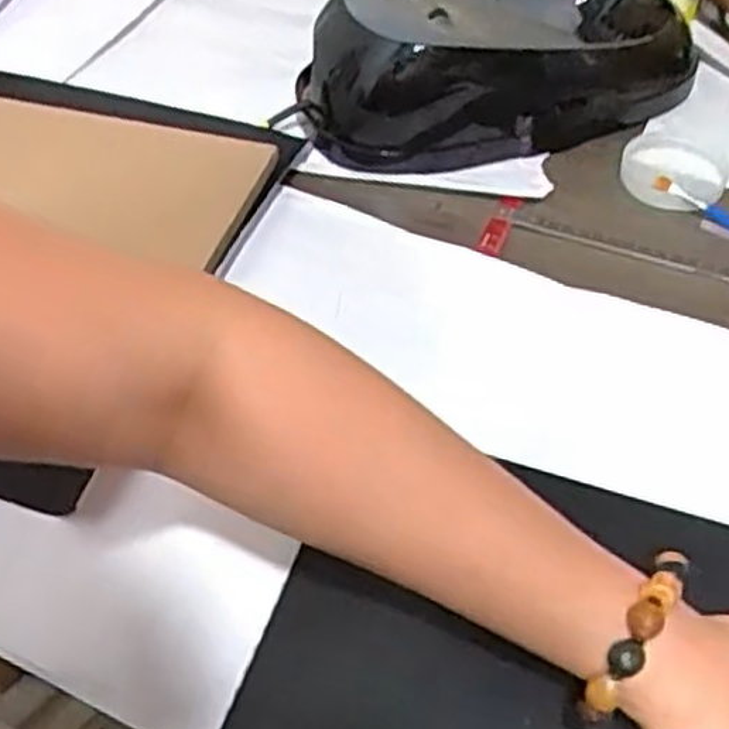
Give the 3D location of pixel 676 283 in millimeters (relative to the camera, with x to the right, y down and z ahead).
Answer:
(190, -50, 592)

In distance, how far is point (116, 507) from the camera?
0.474m

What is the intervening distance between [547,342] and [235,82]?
37.6 centimetres

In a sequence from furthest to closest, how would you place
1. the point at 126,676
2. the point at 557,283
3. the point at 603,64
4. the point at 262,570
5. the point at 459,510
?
the point at 603,64, the point at 557,283, the point at 262,570, the point at 126,676, the point at 459,510

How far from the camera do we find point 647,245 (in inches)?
24.18

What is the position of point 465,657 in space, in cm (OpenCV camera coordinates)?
(4.5, 13.1, 43.6)

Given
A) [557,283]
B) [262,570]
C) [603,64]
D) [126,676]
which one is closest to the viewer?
[126,676]

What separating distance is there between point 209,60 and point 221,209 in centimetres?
21.1

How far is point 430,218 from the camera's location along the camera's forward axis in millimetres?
643

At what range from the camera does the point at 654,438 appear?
0.628 metres

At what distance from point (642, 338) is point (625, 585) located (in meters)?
0.252

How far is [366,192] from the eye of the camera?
25.75 inches

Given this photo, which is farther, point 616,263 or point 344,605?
point 616,263

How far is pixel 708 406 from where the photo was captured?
0.588 m

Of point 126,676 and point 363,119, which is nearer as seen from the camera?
point 126,676

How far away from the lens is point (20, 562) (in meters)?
0.461

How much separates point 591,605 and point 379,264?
0.331 metres

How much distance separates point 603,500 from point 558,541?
0.390 feet

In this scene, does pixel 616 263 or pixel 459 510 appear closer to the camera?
pixel 459 510

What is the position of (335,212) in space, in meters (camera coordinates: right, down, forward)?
(-0.020, -0.103, 0.648)

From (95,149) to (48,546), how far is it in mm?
346

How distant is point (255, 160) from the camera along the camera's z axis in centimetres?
67.5

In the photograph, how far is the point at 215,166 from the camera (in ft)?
2.242
